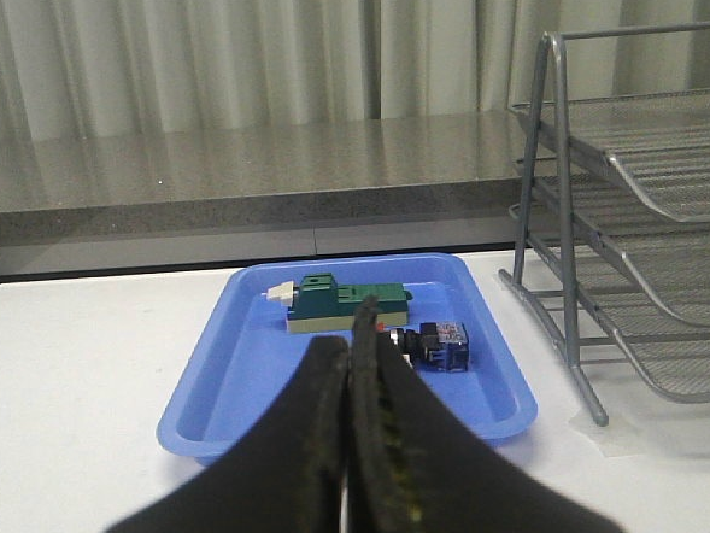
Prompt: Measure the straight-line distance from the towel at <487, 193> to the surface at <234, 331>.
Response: not found

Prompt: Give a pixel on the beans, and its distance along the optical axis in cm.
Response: not in the image

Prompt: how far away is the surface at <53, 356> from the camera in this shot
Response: approximately 58.2 cm

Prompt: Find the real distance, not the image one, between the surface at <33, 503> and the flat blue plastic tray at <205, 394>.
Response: approximately 13.2 cm

